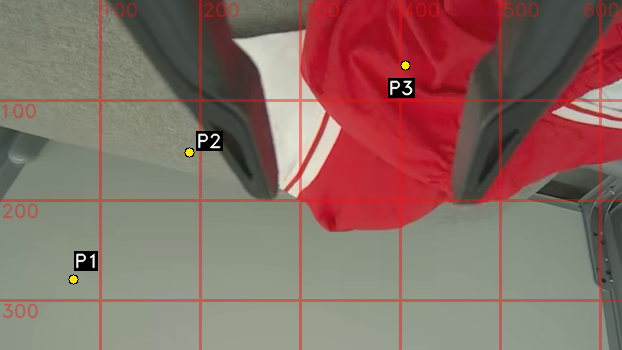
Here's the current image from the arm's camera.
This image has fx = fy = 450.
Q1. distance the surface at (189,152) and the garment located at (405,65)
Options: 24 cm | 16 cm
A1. 24 cm

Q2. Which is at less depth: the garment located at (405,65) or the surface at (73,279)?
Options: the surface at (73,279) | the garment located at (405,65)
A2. the garment located at (405,65)

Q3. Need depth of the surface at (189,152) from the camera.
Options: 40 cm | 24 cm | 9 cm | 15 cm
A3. 40 cm

